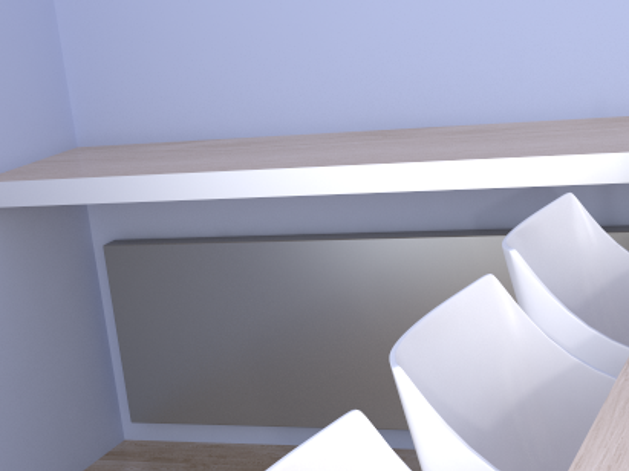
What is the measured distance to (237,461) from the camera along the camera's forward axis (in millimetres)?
3594

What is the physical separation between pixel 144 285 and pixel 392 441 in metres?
0.77

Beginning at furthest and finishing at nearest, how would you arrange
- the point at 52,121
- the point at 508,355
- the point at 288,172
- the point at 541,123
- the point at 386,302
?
the point at 52,121, the point at 386,302, the point at 541,123, the point at 288,172, the point at 508,355

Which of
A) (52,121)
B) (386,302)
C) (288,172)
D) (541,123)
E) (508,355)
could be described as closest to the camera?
(508,355)

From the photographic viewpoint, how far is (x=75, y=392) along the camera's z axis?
144 inches

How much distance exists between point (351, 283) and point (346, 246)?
0.31 feet

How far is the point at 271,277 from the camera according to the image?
3.46m

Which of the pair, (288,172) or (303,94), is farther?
(303,94)

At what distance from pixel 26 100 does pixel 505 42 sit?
1.22 meters

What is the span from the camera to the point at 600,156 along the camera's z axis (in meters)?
2.67

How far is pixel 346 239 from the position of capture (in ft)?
11.0

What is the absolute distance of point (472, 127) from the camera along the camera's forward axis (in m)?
3.20

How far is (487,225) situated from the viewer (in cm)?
329

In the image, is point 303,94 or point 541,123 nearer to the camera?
point 541,123

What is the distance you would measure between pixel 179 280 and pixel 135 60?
0.58 metres

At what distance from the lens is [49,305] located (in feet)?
11.6

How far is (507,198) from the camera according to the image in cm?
325

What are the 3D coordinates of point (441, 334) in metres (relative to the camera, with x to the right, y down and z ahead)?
(0.19, 0.14, 1.97)

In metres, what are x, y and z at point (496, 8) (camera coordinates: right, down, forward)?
(0.43, -0.53, 3.15)

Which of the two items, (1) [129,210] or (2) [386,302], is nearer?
(2) [386,302]

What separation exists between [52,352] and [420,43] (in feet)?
4.08

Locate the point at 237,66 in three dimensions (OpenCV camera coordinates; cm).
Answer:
(-19, -43, 344)

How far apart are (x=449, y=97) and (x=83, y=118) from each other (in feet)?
3.36
